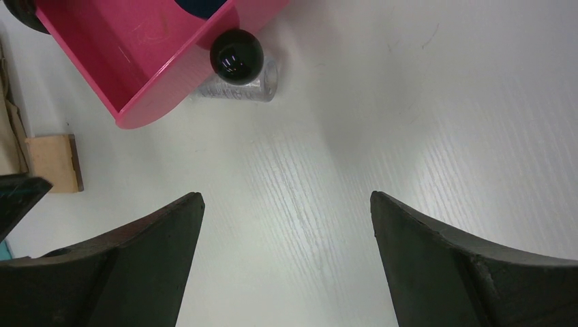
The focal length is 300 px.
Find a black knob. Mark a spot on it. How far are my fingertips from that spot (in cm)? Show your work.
Where the fingertips would meet: at (284, 197), depth ≈ 15.0 cm
Black knob: at (237, 56), depth ≈ 15.9 cm
Ahead = object depth - fingertip depth = 15.9 - 15.0 = 0.9 cm
Right of the fingertips ≈ -2.5 cm
Down from the fingertips ≈ -7.5 cm
Distance = √(ahead² + right² + down²) = √(0.9² + (-2.5)² + (-7.5)²) = 8.0 cm
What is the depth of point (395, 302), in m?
0.116
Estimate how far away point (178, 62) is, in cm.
15.9
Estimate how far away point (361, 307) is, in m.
0.256
